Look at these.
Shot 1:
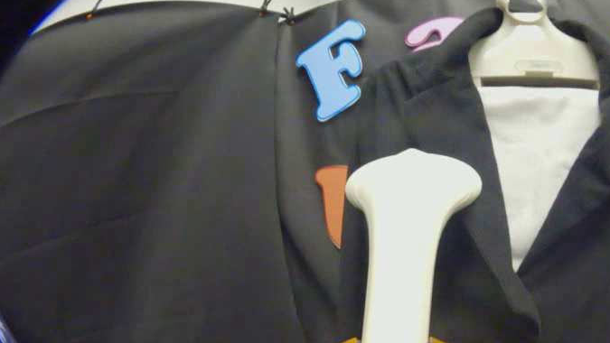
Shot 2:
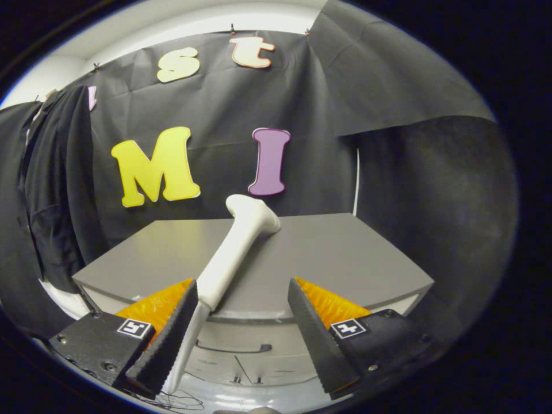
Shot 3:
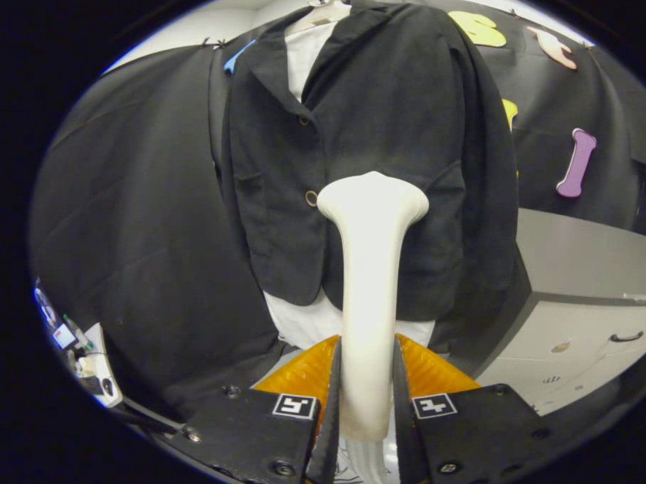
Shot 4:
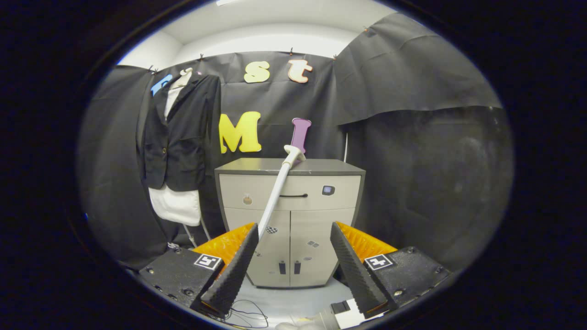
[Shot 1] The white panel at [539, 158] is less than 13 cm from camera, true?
No.

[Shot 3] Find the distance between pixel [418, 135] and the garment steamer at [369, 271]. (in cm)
18.7

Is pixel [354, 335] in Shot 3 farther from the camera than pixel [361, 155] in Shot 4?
No.

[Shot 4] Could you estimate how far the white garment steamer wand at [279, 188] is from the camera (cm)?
46.5

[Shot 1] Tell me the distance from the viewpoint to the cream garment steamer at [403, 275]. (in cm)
11.5

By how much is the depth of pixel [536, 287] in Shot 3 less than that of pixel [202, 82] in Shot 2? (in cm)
42.3

